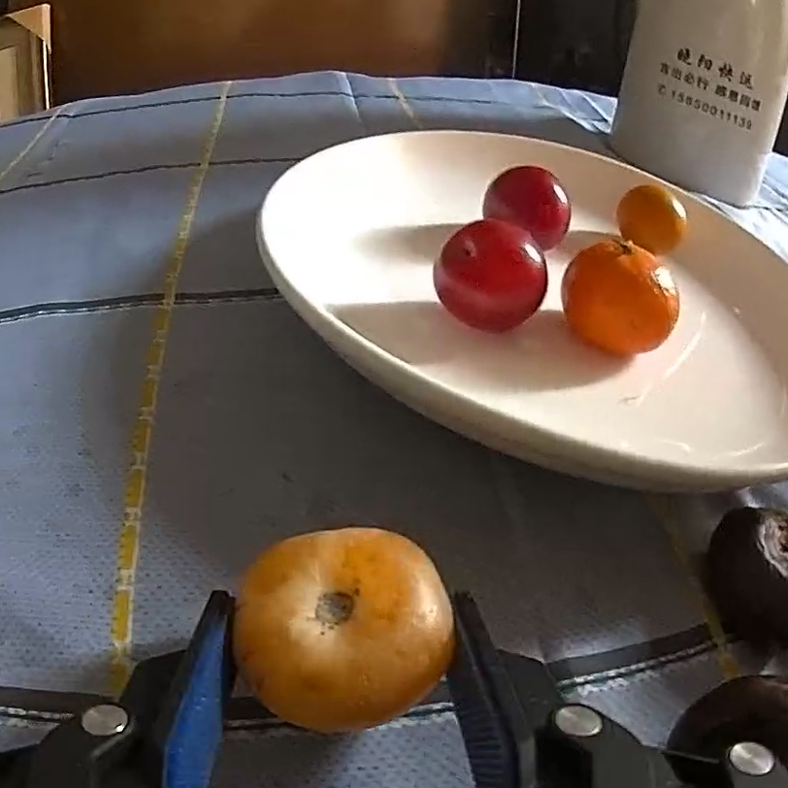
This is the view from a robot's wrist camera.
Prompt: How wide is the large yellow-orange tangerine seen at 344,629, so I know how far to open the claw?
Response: 41 millimetres

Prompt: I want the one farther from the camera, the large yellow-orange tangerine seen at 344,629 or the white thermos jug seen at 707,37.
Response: The white thermos jug

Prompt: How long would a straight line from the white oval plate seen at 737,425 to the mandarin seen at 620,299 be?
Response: 65 millimetres

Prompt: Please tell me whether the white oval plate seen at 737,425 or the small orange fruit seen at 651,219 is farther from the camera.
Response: The small orange fruit

